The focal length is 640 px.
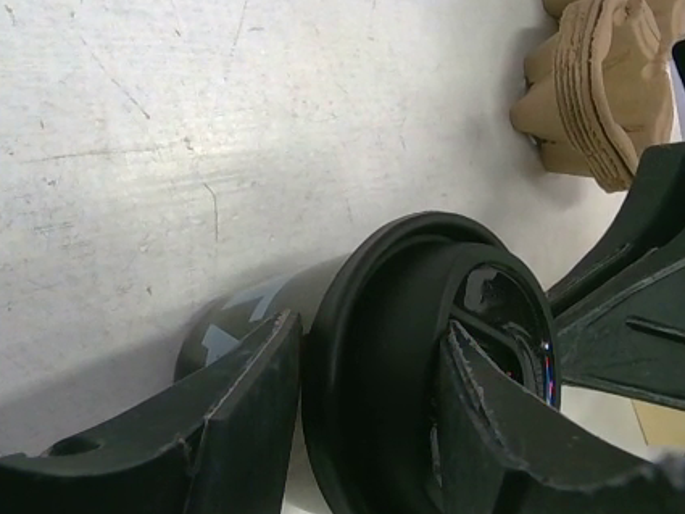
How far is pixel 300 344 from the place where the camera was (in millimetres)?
145

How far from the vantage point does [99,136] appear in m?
0.202

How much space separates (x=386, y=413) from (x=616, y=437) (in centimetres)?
38.1

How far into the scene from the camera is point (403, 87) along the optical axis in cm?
31.0

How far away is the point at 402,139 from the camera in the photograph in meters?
0.306

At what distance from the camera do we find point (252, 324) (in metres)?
0.185

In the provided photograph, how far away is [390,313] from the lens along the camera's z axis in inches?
5.56

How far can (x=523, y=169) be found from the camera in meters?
0.384

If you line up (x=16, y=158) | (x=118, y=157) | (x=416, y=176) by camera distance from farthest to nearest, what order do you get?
(x=416, y=176), (x=118, y=157), (x=16, y=158)

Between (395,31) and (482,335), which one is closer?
(482,335)

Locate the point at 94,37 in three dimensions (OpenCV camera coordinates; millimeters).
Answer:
(-78, -69, 203)

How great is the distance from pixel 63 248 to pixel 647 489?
0.187 metres

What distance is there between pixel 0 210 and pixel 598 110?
0.899 ft

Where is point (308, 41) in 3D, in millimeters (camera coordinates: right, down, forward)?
(-14, -91, 268)

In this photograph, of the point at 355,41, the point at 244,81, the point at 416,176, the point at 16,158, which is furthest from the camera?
the point at 416,176

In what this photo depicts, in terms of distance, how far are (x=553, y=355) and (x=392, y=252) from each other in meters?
0.057

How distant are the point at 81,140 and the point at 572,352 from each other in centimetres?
16.2

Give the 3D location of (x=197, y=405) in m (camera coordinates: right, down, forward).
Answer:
(-0.020, 0.021, 0.092)

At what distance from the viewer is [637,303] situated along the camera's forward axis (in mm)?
194

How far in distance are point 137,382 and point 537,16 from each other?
13.71 inches

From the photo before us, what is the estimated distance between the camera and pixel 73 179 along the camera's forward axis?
0.640 ft

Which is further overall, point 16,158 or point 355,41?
point 355,41

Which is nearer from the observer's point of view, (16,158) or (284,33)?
(16,158)
